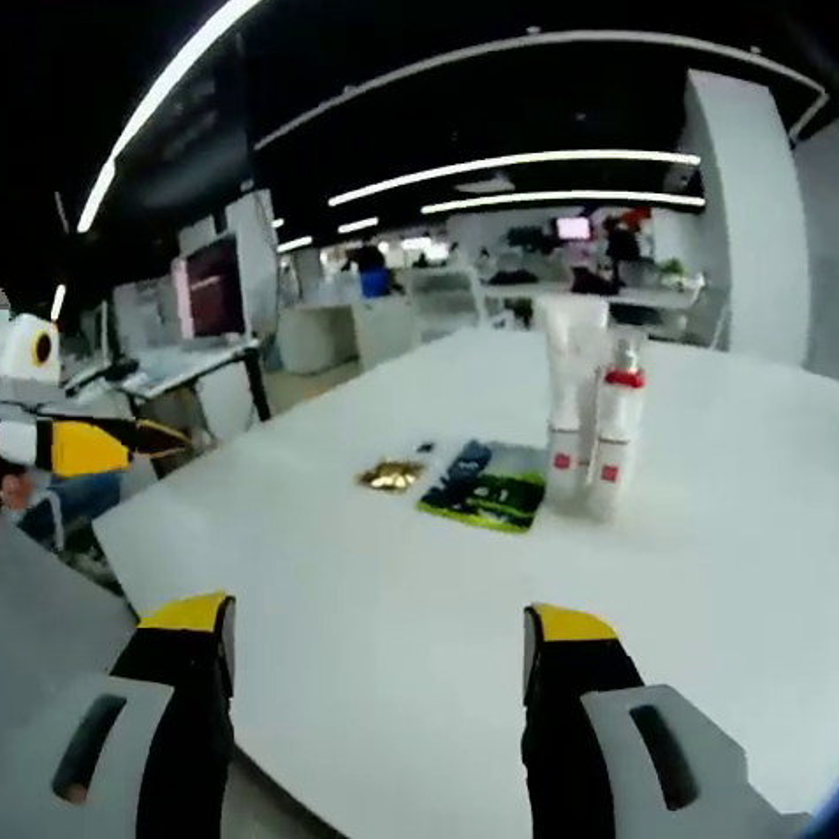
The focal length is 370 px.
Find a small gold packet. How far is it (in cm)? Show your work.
Pixel: (394, 472)
Opposite edges: (359, 476), (417, 476)
Size in the image = 417 - 359 = 58 px
Physical size ≈ 6.7 cm
Depth = focal length · physical size / size in the image = 370 · 6.7 / 58 = 42.7 cm
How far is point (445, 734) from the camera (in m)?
0.153
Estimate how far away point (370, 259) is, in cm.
397.5
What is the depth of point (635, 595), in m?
0.200
